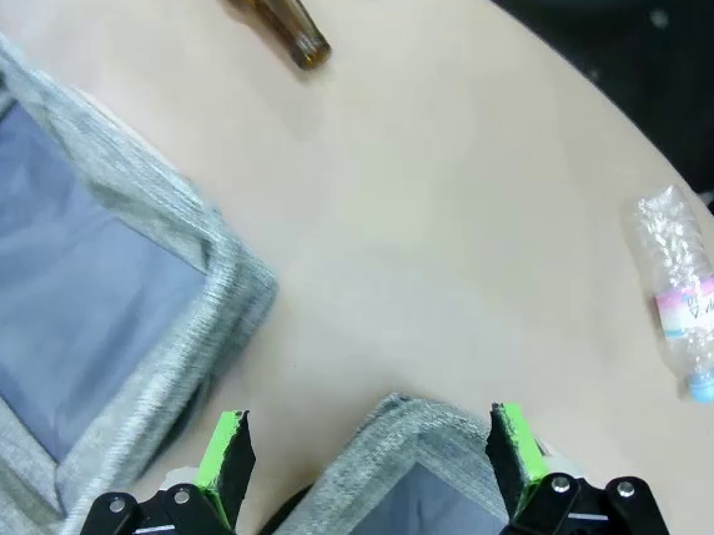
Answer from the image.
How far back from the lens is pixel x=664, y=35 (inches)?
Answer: 11.0 in
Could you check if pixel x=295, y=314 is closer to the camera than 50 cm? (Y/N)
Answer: Y
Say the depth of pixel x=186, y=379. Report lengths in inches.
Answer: 7.0 in
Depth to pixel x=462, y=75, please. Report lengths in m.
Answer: 0.329 m
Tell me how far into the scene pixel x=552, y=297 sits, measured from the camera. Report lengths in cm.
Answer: 30.0 cm
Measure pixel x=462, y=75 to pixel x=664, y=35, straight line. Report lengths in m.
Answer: 0.186 m
